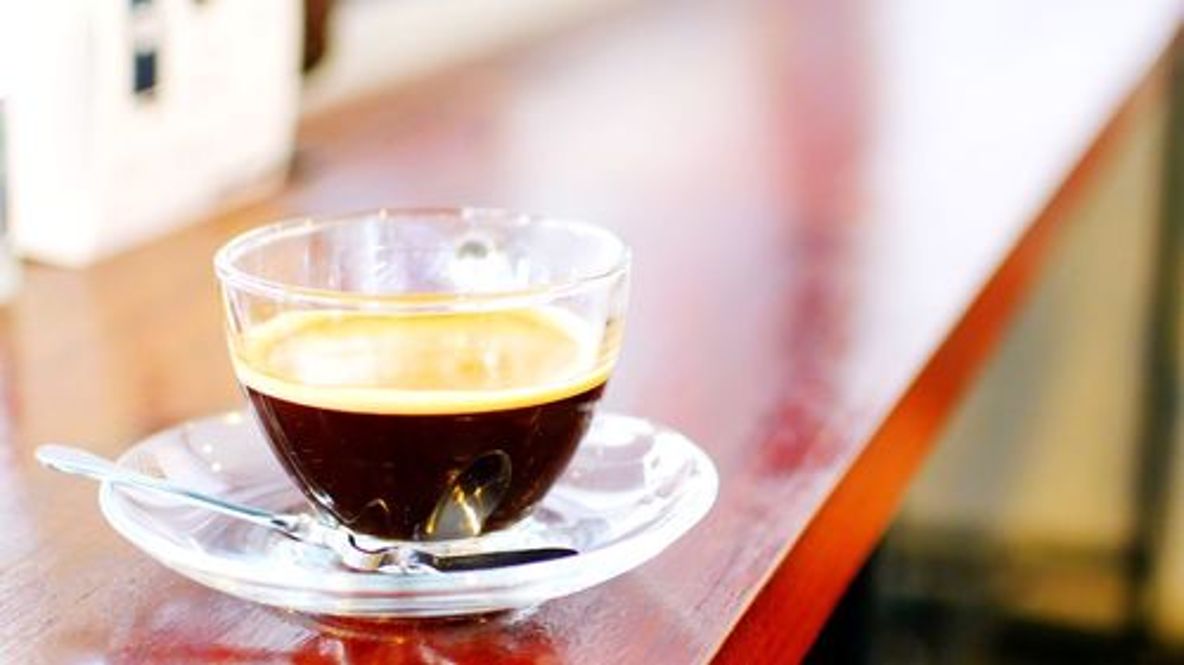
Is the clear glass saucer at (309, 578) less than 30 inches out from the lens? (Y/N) Y
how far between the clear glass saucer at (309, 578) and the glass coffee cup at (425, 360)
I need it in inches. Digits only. 2.3
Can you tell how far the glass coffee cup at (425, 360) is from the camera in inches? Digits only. 24.2
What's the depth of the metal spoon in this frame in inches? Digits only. 24.4
